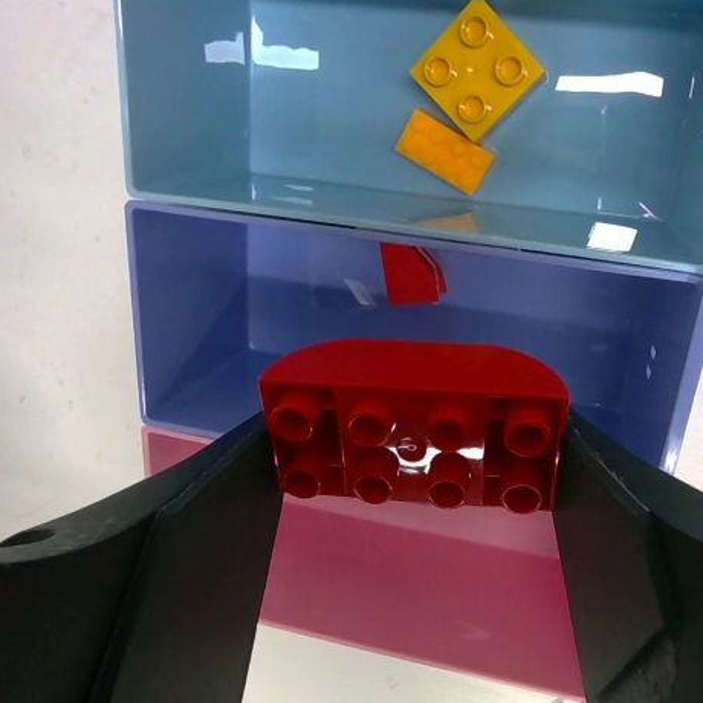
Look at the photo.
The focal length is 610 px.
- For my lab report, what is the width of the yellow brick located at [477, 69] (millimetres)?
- 31 mm
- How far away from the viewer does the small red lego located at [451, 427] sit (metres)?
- 0.121 m
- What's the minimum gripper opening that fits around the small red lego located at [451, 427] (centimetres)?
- 3.4 cm
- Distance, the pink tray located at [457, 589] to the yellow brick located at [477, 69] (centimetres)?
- 19.1 cm
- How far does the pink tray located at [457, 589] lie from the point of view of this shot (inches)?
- 9.5 in
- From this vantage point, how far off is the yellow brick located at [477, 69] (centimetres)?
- 18.9 cm
